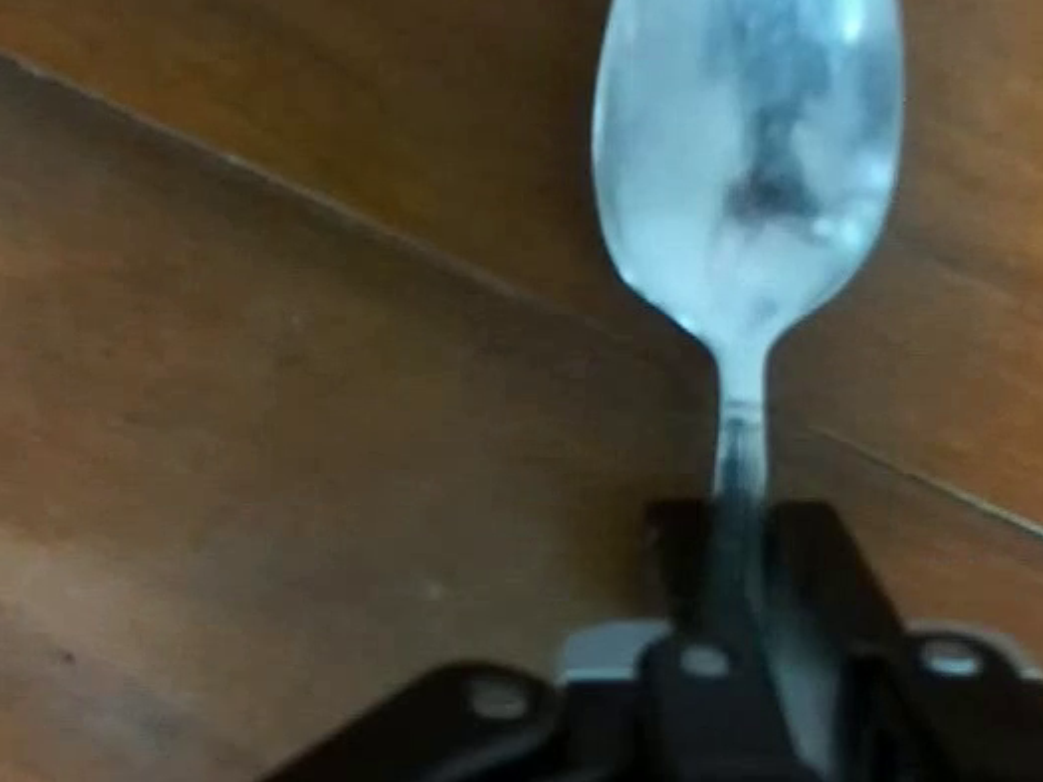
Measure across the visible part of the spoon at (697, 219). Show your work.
Physical span ≈ 3.0 cm
Edge pixels: (599, 208), (874, 240)
Apparent span = √((874 - 599)² + (240 - 208)²) = 277 px
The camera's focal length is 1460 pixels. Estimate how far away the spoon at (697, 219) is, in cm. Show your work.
Distance from the camera = focal length · physical span / apparent span = 1460 · 3.0 / 277 = 15.8 cm
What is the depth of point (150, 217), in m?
0.17
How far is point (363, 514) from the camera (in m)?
0.18
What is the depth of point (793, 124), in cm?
15.7
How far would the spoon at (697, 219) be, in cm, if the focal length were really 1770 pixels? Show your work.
Distance from the camera = focal length · physical span / apparent span = 1770 · 3.0 / 277 = 19.2 cm
